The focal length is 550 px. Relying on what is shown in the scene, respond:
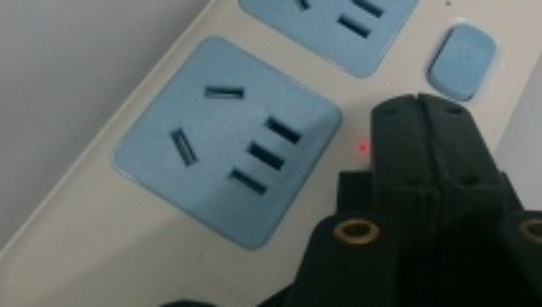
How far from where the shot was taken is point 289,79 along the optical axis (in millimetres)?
116

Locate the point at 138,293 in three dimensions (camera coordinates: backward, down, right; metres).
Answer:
(-0.104, 0.024, -0.023)

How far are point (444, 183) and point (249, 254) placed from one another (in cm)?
4.4

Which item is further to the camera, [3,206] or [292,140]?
[3,206]

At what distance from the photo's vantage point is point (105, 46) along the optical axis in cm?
15.0

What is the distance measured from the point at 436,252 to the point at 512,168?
0.253 ft

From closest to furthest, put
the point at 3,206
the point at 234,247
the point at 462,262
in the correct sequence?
the point at 462,262 → the point at 234,247 → the point at 3,206

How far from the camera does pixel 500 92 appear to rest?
0.117 m

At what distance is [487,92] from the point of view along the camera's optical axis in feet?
0.383

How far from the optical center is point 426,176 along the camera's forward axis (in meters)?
0.077

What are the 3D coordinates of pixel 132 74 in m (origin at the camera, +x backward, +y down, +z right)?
(-0.147, -0.021, -0.035)

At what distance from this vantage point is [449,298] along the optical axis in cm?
7.7

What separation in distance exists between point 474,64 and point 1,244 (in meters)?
0.113

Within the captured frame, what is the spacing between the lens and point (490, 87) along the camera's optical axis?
11.7 centimetres

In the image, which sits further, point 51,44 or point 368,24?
point 51,44

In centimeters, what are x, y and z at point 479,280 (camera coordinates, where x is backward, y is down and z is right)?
(-7.6, 1.8, 3.0)

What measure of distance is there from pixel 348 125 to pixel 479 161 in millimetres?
38

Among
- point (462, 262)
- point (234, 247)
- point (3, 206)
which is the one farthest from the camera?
point (3, 206)

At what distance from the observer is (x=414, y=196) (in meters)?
0.075

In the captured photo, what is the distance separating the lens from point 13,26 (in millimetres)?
151

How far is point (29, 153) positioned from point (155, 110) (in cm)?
4.4

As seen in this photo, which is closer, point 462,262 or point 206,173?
point 462,262
